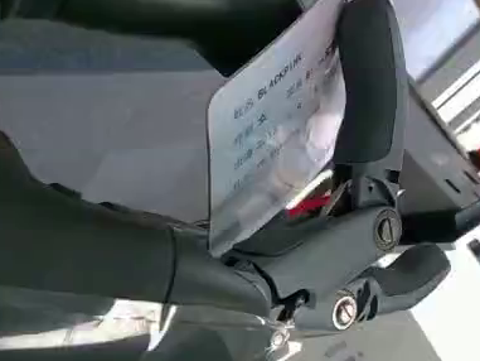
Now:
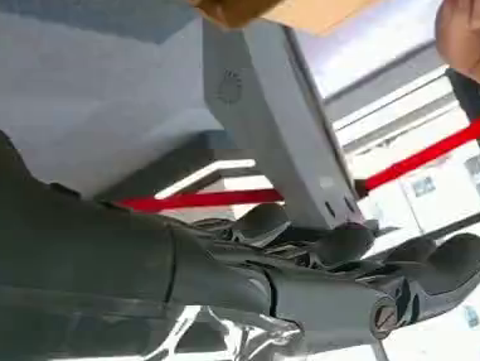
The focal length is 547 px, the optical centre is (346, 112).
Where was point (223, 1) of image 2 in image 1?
out of view
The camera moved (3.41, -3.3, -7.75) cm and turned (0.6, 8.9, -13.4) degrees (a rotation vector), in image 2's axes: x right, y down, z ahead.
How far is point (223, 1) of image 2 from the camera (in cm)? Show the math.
In image 1: out of view, so can't triangulate
Estimated depth: about 37.4 cm
